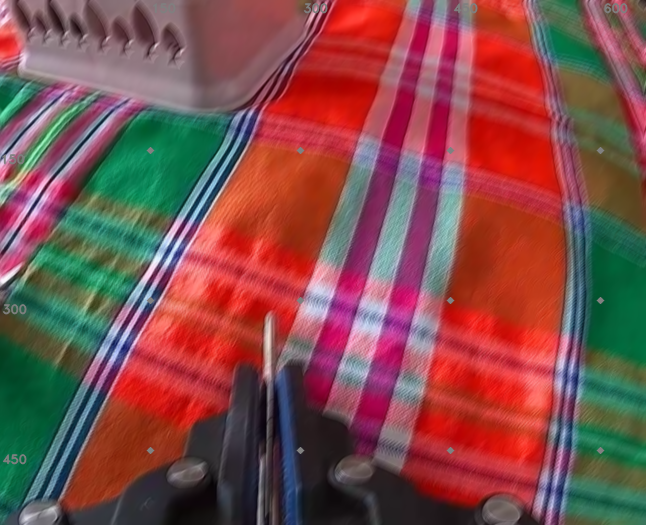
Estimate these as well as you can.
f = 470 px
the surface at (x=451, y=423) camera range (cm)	13
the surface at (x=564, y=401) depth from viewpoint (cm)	13
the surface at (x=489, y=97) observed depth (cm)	21
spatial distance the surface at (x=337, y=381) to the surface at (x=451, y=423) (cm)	4
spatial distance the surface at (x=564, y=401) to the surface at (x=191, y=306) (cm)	12
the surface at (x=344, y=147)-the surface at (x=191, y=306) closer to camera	surface at (x=191, y=306)
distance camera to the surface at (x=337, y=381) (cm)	13
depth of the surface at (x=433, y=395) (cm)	13
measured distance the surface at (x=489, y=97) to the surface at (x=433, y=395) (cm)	15
